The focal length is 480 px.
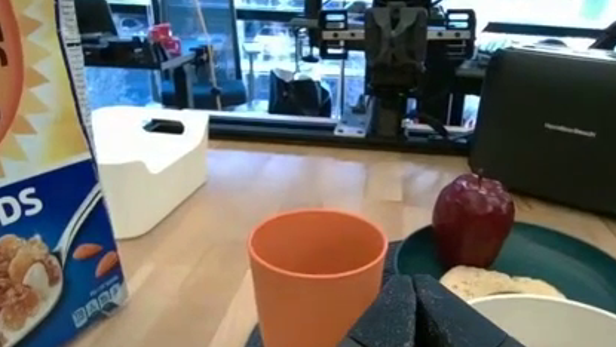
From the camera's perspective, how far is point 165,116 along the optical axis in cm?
65.6

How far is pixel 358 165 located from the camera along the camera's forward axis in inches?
27.21

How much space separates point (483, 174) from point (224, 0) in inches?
125.84

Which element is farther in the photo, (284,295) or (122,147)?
(122,147)

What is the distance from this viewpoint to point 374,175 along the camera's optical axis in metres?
0.654

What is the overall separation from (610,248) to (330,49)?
389 mm

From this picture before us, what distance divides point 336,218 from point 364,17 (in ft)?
1.093

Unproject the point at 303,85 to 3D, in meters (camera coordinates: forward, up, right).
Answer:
(3.428, 0.610, -0.019)

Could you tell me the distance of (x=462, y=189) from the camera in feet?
1.255

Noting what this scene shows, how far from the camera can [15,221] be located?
0.313 m

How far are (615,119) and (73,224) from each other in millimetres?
531

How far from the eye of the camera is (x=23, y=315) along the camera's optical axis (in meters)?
0.315

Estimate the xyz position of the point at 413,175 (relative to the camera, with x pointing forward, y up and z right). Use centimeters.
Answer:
(65.5, -0.3, 14.7)

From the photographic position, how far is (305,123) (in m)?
0.835

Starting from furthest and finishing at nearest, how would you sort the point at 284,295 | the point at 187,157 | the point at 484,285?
the point at 187,157, the point at 484,285, the point at 284,295

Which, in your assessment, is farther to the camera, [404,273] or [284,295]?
[404,273]

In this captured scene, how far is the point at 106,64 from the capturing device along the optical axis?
214.5 cm

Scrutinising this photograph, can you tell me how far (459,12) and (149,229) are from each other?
423 millimetres

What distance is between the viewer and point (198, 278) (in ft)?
1.398

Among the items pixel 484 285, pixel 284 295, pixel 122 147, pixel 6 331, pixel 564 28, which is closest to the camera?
pixel 284 295

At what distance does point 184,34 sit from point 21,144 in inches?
134.96

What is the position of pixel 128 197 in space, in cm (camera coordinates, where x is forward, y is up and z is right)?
(47.9, -2.4, -16.9)

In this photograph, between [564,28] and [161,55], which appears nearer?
[161,55]
